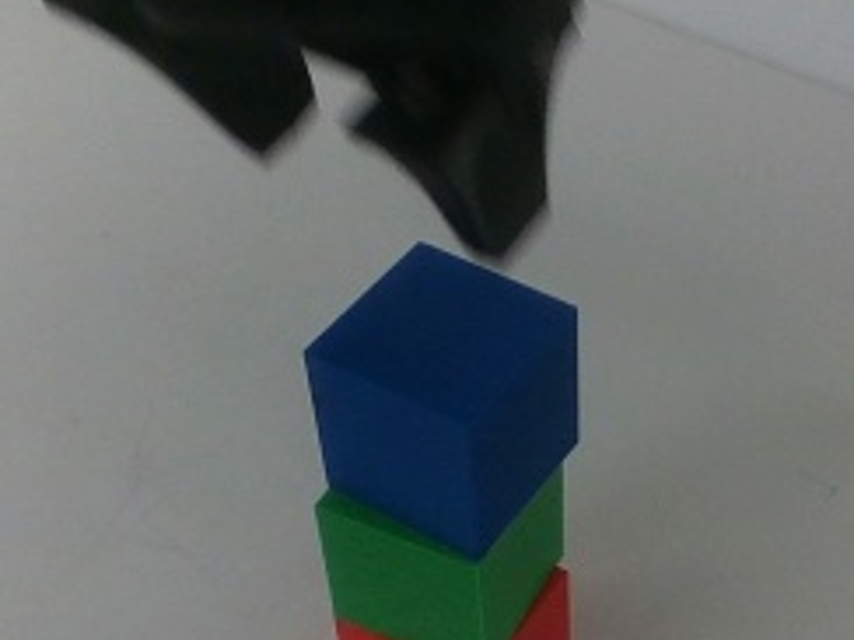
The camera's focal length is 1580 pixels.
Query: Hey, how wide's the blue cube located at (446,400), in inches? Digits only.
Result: 2.8
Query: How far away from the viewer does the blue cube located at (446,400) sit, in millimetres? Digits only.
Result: 373
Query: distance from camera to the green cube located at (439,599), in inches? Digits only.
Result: 16.7
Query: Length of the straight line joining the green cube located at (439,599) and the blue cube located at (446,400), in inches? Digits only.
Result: 2.9
